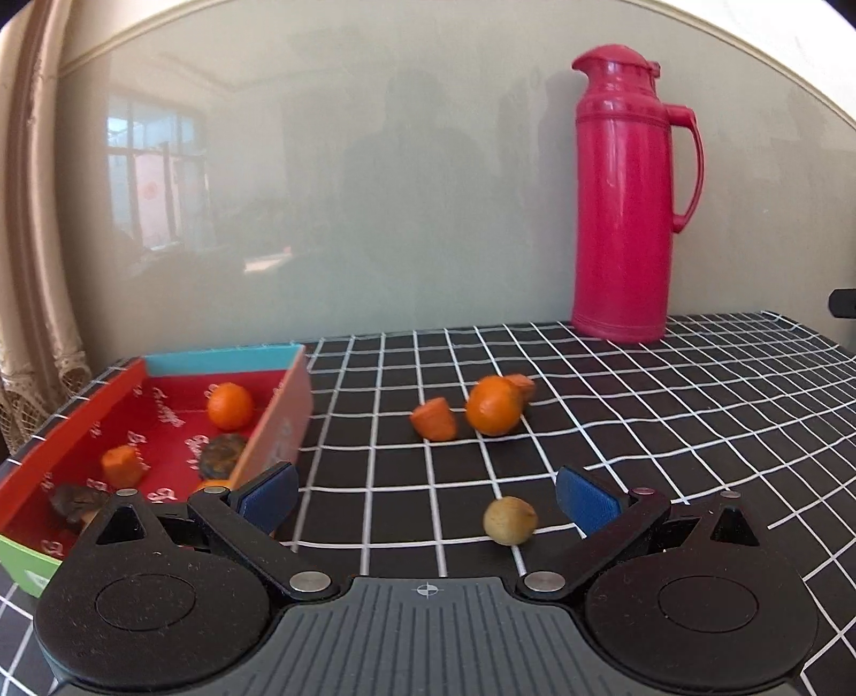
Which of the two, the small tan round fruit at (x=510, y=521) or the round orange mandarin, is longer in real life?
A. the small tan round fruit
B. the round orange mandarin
B. the round orange mandarin
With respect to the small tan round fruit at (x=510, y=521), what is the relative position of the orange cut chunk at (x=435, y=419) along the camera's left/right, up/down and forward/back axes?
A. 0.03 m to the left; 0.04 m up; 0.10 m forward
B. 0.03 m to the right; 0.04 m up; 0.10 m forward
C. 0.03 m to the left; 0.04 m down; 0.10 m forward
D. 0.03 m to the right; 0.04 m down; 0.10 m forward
A. 0.03 m to the left; 0.04 m up; 0.10 m forward
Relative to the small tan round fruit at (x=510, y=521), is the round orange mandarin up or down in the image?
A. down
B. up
B. up
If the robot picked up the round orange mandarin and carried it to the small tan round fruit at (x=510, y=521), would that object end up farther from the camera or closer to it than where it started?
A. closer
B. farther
A. closer
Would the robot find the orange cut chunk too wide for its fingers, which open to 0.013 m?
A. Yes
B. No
A. Yes
